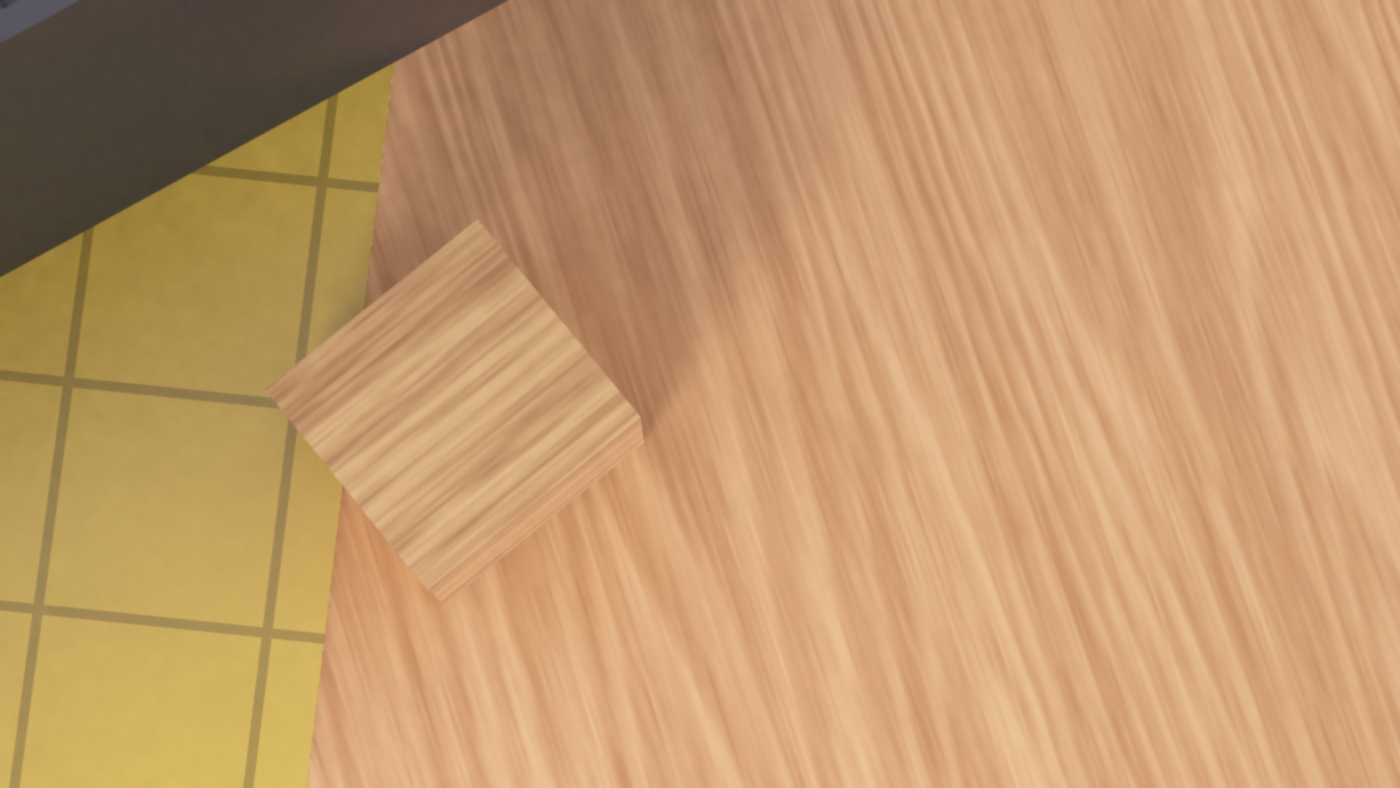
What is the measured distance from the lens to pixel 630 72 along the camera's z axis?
580 mm

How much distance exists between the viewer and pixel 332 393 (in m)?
0.532

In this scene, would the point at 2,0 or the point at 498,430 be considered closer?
the point at 498,430

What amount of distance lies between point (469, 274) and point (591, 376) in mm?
29

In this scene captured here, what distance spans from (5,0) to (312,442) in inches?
4.67

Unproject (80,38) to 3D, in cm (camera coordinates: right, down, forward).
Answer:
(-10.0, -5.7, 47.4)

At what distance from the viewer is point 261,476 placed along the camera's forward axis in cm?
56.8

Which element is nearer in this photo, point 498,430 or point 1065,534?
point 498,430

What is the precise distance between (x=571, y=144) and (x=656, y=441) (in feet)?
0.200

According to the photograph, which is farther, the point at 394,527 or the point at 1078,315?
the point at 1078,315

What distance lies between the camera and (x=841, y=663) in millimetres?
564

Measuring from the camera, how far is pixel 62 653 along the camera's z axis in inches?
22.20

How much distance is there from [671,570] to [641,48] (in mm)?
103

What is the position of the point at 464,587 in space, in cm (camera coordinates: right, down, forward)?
(-4.5, 3.7, 56.4)

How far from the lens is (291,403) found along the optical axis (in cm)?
53.1

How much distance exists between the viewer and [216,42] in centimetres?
51.1

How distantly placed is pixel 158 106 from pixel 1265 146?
8.43 inches

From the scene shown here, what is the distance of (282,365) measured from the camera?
571 mm

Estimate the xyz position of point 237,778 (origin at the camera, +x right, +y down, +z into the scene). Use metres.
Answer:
(-0.088, 0.073, 0.561)

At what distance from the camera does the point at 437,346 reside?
53.3 cm
